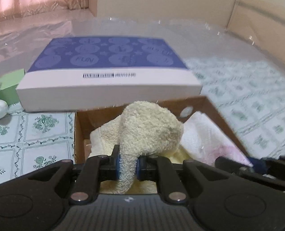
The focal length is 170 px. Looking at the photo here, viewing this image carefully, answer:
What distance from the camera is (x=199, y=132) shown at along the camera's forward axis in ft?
0.720

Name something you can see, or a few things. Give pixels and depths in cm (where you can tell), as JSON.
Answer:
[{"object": "cream towel", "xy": [148, 126], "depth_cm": 12.6}, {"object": "flat purple-and-white carton", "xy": [109, 71], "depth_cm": 30.3}, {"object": "cardboard box", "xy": [79, 126]}, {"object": "green block", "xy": [11, 85], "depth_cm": 26.6}]

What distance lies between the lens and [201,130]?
0.217 metres

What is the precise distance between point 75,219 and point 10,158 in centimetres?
24.5

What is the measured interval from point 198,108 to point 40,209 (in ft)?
0.916

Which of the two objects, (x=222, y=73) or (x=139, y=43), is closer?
(x=139, y=43)

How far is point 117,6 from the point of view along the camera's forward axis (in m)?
0.918

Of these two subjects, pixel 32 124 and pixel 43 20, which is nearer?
pixel 32 124

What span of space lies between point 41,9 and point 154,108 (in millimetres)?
1825

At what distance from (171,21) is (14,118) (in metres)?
1.067

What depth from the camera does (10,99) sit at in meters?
0.275

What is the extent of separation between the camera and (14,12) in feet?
3.517

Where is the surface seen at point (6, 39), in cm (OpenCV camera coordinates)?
(-69.9, -39.4, 58.1)

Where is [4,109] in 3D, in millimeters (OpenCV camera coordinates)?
(-256, -8, 232)

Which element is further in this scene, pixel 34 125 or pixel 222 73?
pixel 222 73

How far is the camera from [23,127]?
0.819 feet

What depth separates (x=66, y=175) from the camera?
79 mm

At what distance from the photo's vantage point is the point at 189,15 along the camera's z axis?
112.4 centimetres
